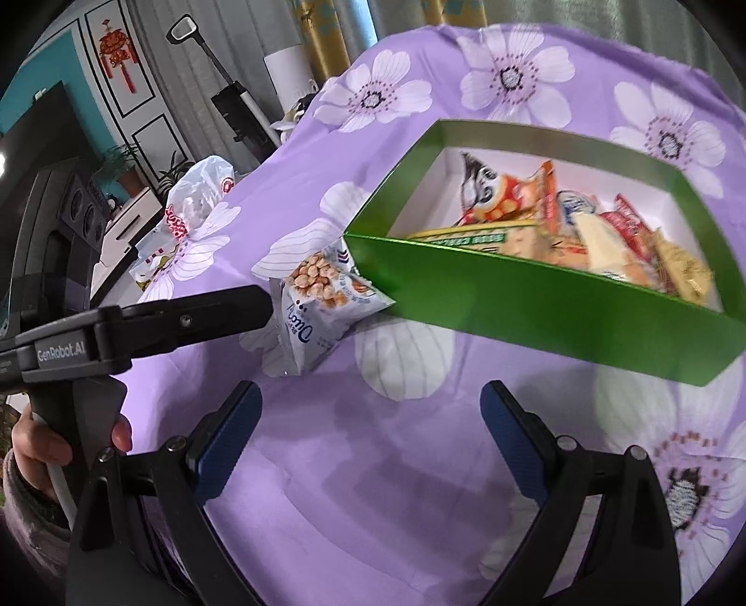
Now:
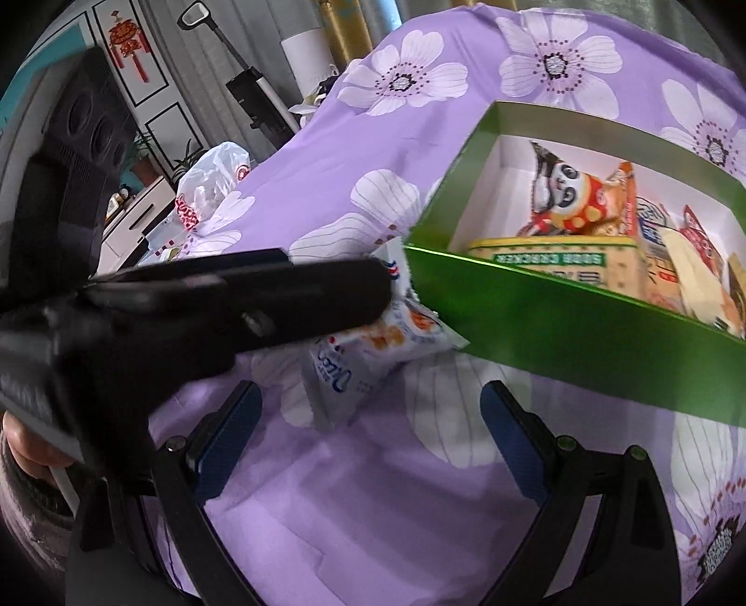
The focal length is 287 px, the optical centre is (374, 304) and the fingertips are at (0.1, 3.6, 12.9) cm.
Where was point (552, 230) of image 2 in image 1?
[475, 221]
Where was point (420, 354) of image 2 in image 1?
[360, 312]
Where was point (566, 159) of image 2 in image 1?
[491, 164]
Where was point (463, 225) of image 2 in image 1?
[401, 220]
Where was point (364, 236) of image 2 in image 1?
[329, 235]
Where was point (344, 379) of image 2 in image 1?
[307, 332]
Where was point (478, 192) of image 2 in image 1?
[419, 195]
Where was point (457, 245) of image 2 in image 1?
[396, 236]
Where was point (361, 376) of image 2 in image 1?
[320, 332]
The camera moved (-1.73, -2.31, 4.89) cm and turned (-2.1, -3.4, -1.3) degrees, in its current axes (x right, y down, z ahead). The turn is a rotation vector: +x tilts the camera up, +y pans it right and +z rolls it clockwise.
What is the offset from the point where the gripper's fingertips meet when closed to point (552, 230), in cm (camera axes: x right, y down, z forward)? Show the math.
Match in image 1: (475, 221)
Lens distortion: too large to triangulate
Estimated depth: about 14.6 cm
Right of the camera: about 10.8 cm
Down from the camera: about -4.6 cm
From the fingertips = (right, down, depth) - fingertips = (10.8, -4.6, 14.6) - (0.1, 3.6, 12.9) = (10.7, -8.2, 1.7) cm
Is that point where the fingertips would close? no
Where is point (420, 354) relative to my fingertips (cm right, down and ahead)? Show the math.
Match in image 1: (360, 312)
Lens distortion: small
Corrected for the turn = (360, 312) rotated by (2.1, 3.4, 1.3) degrees = (377, 301)
Parallax in y = 301 - 354 = -53 px
Pixels from centre = 301 - 304 = -3 px
Depth = (focal length * move down - pixels from centre * move ahead) / parallax = (287 * (-2.31) - (-3) * 4.89) / (-53) = (-662.97 - (-14.67)) / (-53) = -648.3 / (-53) = 12.2 cm
Right of the camera = (x - centre x) * depth / focal length = (420 - 374) * 12.2 / 287 = 2.0 cm
Down from the camera = (y - centre y) * depth / focal length = (354 - 304) * 12.2 / 287 = 2.1 cm
From the fingertips = (right, down, depth) - fingertips = (2.0, 2.1, 12.2) - (0.1, 3.6, 12.9) = (1.9, -1.5, -0.7) cm
Is that point where the fingertips would close? maybe
